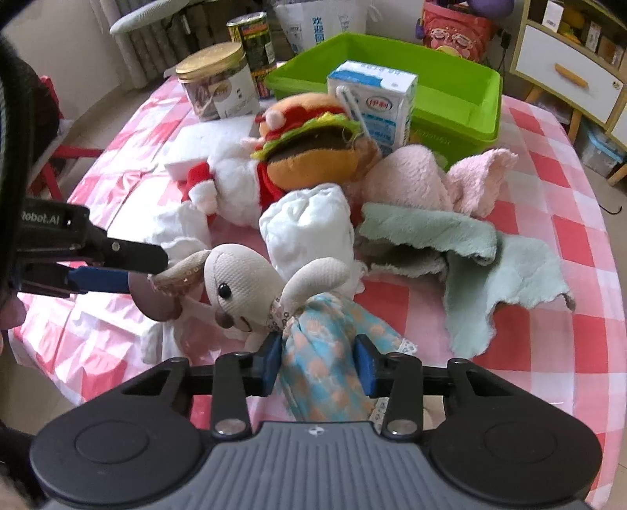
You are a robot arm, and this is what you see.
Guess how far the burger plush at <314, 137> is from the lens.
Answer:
Around 17.4 cm.
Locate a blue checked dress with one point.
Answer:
<325, 361>
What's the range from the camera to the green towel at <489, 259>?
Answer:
Around 16.6 cm.
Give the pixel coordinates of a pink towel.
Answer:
<430, 181>
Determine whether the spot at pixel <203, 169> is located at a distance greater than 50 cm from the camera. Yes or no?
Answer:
No.
